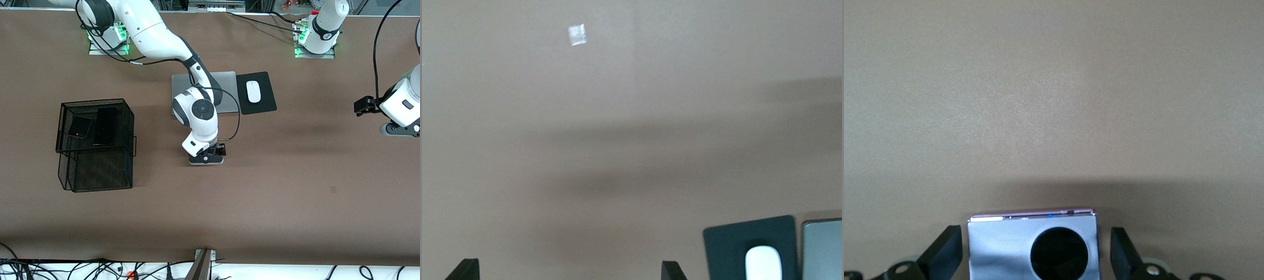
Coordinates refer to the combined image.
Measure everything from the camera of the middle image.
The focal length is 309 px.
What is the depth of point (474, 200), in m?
0.601
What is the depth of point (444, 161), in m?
0.586
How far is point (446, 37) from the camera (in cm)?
52.5
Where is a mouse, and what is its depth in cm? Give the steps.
Pixel: (761, 271)
Edges: (746, 272), (782, 272)
Span in the image = 782 - 746 = 36 px
Real span ≈ 6.3 cm
Depth = focal length × real span / span in the image = 309 × 6.3 / 36 = 54.1 cm
